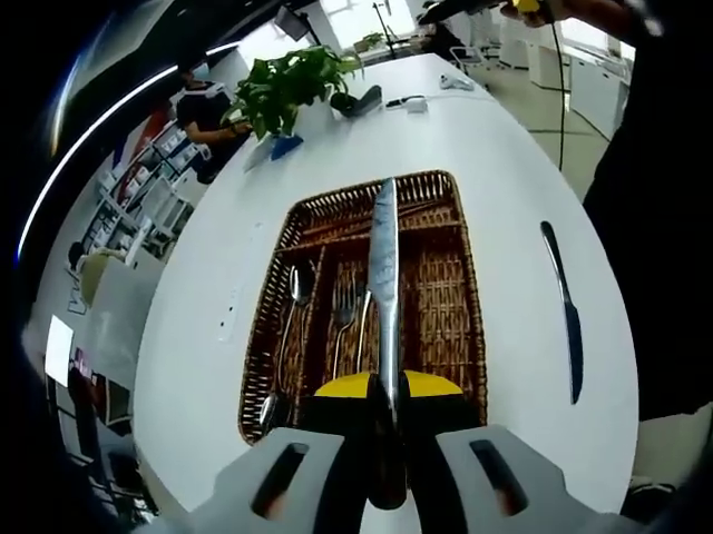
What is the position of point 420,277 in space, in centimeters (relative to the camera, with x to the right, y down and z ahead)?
(4.9, 0.4, 26.9)

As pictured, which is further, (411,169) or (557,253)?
(411,169)

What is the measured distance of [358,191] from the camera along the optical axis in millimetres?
329

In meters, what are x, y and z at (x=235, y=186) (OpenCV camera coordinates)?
(-0.498, -0.307, 0.671)

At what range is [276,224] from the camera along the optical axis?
0.435 meters

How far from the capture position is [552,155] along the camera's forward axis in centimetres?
121.8

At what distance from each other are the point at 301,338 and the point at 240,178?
72.7cm

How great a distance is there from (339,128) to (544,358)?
2.383 ft

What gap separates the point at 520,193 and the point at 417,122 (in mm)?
331

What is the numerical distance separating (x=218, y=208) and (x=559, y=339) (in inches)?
35.13

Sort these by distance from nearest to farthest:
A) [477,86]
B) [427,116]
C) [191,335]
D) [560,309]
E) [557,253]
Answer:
[560,309]
[557,253]
[191,335]
[427,116]
[477,86]

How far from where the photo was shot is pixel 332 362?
0.250m

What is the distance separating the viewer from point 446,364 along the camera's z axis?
0.698 feet

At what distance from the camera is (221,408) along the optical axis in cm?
26.2

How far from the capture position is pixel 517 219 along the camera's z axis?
0.879 ft

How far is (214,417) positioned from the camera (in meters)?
0.256

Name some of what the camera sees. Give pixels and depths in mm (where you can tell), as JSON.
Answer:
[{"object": "white table", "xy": [513, 189], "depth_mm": 294}, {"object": "spoon", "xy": [294, 289], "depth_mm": 302}, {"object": "table knife", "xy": [386, 279]}, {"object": "wicker cutlery tray", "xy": [468, 333], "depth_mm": 221}]

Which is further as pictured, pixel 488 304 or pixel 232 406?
pixel 232 406
